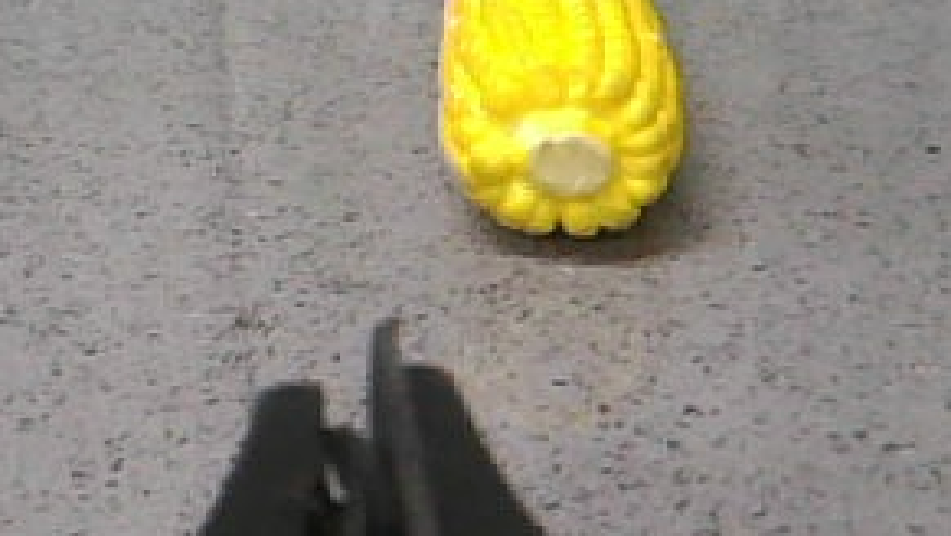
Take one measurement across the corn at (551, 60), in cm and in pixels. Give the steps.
Actual size ≈ 5.1 cm
Edges: (439, 60), (678, 60)
Apparent size = 678 − 439 = 239 px
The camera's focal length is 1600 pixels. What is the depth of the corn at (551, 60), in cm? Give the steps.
Depth = focal length × actual size ÷ apparent size = 1600 × 5.1 ÷ 239 = 34.1 cm
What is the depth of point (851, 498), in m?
0.26
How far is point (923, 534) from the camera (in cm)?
25.2
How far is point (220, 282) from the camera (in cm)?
33.2
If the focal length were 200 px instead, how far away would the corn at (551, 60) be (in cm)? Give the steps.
Depth = focal length × actual size ÷ apparent size = 200 × 5.1 ÷ 239 = 4.3 cm
